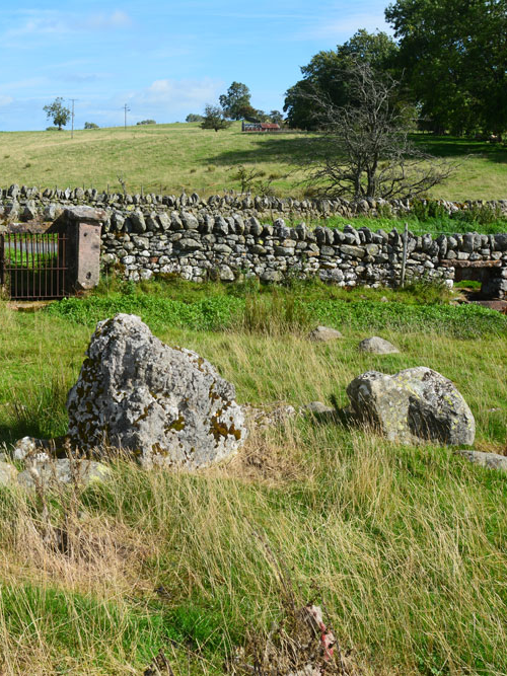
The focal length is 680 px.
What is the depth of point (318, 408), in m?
7.359
